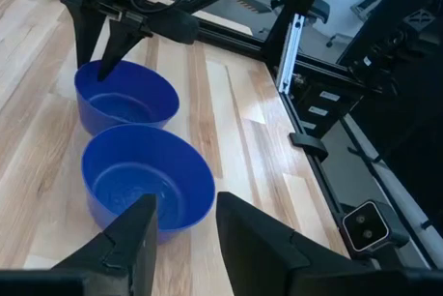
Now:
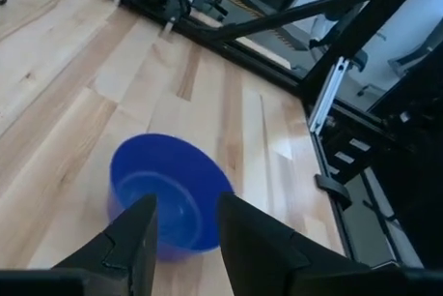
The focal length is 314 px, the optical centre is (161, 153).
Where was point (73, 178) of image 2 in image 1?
[50, 184]
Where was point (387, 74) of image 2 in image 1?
[351, 20]
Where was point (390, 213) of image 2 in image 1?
[375, 155]
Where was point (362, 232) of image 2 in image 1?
[352, 178]
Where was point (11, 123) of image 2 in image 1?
out of view
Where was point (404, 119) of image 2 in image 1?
[368, 63]
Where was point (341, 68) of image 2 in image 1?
[298, 25]
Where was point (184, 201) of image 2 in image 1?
[164, 185]
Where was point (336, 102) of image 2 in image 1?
[300, 58]
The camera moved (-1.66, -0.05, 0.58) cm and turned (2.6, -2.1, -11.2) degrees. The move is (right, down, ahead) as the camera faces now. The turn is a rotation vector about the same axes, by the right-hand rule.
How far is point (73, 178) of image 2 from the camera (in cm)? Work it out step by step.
In image 1: (50, 184)
Lens distortion: small
Without the rotation = (50, 184) rotated by (-2.6, 2.1, 11.2) degrees = (57, 177)
Disparity in x = 57 - 73 = -16 px
Pixels from centre = 57 - 161 = -104 px
Depth = (focal length × move right - pixels from centre × move ahead) / disparity = (314 × (-1.66) - (-104) × 0.58) / (-16) = (-521.24 - (-60.32)) / (-16) = -460.92 / (-16) = 28.8 cm
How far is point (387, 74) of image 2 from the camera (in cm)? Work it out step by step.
In image 1: (351, 20)
Lens distortion: small
Without the rotation = (351, 20) rotated by (-2.6, 2.1, 11.2) degrees = (385, 74)
Disparity in x = 385 - 387 = -2 px, too small to triangulate
Depth ≈ 343.4 cm
